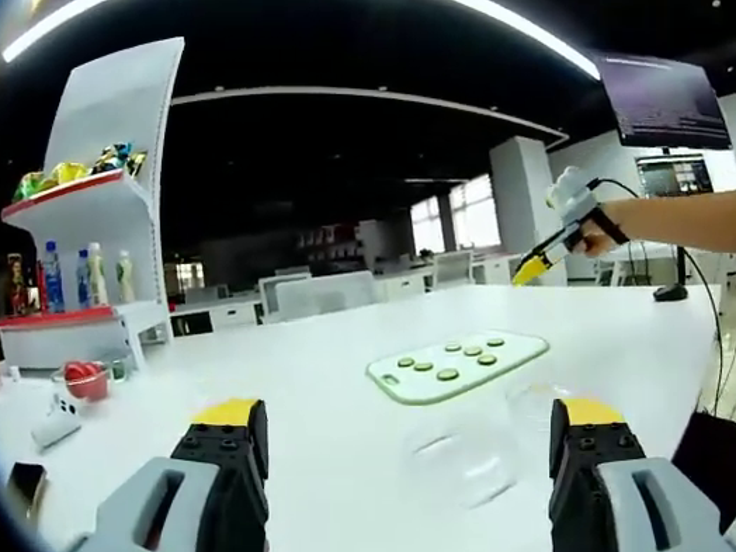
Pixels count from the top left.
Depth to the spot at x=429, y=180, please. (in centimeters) The spot at x=429, y=180 sits about 503.1 cm away.
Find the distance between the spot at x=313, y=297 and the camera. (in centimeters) It's roughly 126.0 cm from the lens.
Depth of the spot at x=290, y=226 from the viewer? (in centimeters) 428.6 cm.
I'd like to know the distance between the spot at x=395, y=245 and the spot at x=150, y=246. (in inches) About 166.6 in.
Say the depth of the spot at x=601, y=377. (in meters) Its depth is about 0.269 m.
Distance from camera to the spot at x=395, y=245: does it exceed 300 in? no
